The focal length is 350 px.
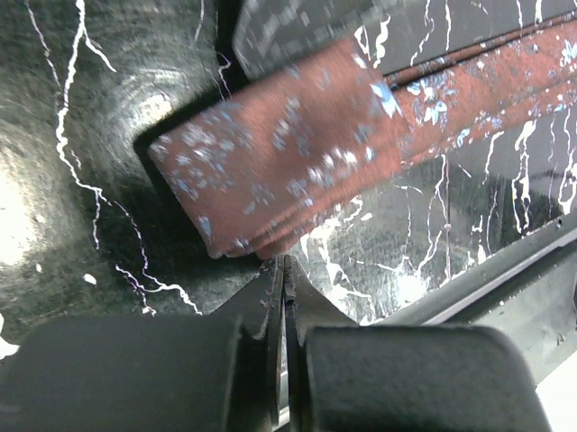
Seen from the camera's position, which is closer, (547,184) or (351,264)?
(351,264)

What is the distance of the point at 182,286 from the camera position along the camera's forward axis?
13.6 centimetres

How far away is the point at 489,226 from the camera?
0.745 feet

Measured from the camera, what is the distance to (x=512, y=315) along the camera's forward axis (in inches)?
10.44

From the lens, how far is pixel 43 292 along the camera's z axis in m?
0.113

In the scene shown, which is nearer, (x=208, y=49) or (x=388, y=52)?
(x=208, y=49)

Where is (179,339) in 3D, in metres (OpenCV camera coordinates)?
(-0.010, 0.011, 0.033)

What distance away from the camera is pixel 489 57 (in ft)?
0.559

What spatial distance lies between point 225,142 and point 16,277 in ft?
0.258

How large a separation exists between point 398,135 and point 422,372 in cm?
8.6

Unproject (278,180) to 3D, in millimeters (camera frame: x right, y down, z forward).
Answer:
(-3, -11, 101)

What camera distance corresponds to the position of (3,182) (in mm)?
101

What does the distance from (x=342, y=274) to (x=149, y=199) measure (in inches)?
3.84

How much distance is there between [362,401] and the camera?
0.117 feet

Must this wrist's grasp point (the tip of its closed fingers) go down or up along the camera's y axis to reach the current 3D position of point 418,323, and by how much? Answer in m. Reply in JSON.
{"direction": "down", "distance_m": 0.047}

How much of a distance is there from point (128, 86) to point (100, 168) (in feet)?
0.091

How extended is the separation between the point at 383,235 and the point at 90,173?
0.134 metres

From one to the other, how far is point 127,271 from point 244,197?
56mm

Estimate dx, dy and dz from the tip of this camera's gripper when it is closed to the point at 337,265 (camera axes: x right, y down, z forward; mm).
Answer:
(25, 3, 22)

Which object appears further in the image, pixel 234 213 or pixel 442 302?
pixel 442 302

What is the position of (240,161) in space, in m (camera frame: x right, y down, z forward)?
(-0.014, -0.016, 0.100)

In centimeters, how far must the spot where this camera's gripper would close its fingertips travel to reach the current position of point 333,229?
3.1

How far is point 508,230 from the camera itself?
0.240m

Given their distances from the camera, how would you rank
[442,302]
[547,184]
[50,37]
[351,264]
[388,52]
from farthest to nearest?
[547,184]
[442,302]
[351,264]
[388,52]
[50,37]

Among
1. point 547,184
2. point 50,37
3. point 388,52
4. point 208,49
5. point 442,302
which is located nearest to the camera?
point 50,37

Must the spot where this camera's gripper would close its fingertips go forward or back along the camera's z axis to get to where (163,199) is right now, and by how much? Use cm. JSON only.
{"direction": "back", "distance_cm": 2.5}

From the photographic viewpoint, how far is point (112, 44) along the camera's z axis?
0.347ft
